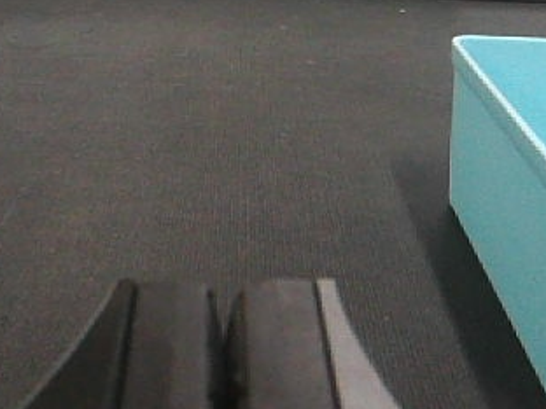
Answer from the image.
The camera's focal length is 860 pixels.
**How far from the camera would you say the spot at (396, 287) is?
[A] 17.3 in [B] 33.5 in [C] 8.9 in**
A

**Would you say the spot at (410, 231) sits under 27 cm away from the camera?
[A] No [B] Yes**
A

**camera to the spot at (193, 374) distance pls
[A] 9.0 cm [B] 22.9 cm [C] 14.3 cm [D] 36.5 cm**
A

